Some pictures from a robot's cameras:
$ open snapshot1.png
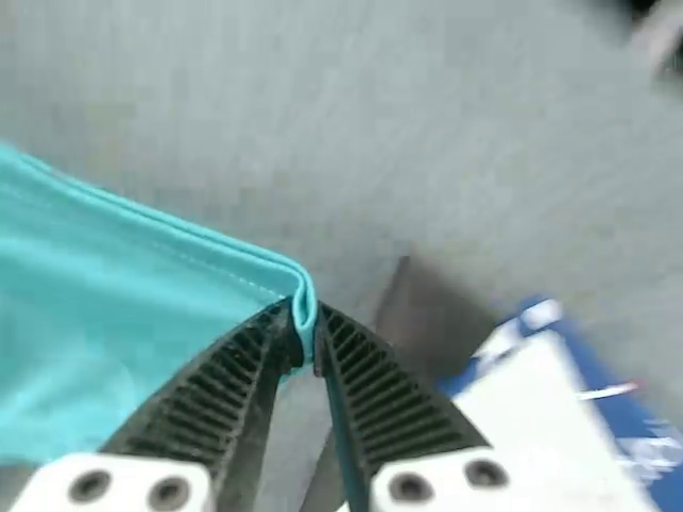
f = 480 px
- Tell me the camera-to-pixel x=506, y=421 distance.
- 212 mm
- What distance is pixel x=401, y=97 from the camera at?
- 281 mm
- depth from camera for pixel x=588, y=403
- 229 mm
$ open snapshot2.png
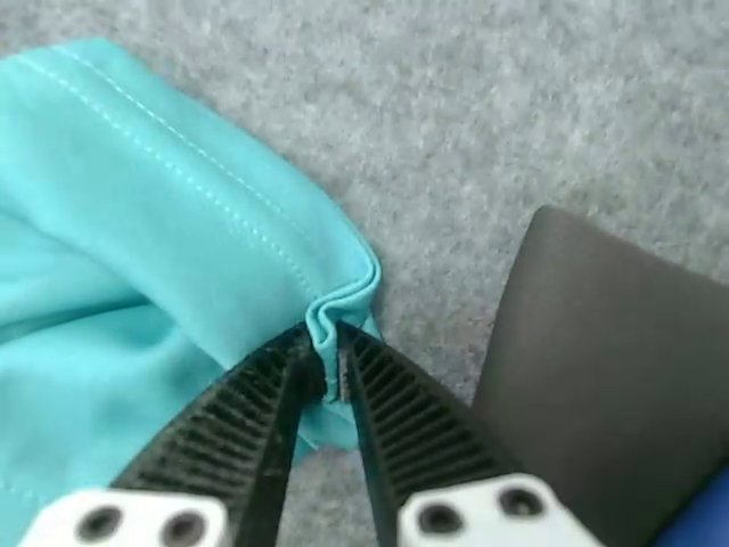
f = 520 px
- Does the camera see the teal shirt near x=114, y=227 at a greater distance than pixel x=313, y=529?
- no
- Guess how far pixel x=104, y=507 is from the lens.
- 74 mm
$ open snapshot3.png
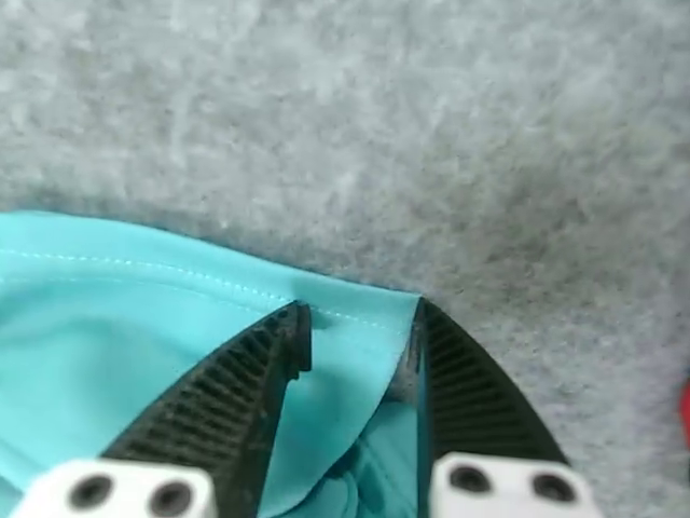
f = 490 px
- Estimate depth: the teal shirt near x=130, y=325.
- 125 mm
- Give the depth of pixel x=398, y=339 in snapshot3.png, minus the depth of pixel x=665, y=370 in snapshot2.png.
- 26 mm
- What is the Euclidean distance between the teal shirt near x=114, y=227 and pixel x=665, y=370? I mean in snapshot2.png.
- 116 mm
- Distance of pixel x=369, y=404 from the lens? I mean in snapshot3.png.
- 132 mm
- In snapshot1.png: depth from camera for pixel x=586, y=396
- 230 mm
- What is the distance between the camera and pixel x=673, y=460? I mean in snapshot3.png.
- 153 mm
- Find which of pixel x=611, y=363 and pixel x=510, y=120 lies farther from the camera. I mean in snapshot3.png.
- pixel x=611, y=363
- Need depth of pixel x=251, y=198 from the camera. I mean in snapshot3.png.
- 112 mm
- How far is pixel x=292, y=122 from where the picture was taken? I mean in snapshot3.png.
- 103 mm
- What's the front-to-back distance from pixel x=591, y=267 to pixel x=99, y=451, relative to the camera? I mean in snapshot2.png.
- 21 mm
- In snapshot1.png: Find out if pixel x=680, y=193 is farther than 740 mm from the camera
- no
